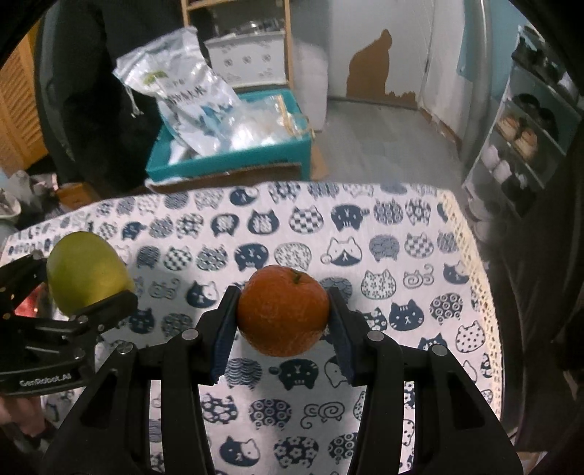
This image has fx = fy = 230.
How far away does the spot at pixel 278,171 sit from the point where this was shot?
~450 millimetres
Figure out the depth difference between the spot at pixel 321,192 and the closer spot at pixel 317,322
~188 millimetres
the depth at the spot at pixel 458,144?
~1001 millimetres
